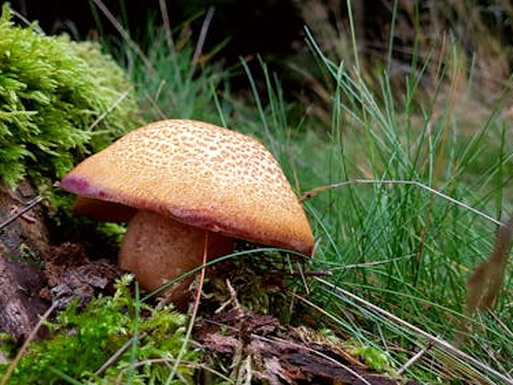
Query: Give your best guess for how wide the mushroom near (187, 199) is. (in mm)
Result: 89
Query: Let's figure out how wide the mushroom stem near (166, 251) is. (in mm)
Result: 43
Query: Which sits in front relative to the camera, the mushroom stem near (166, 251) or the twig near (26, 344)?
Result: twig
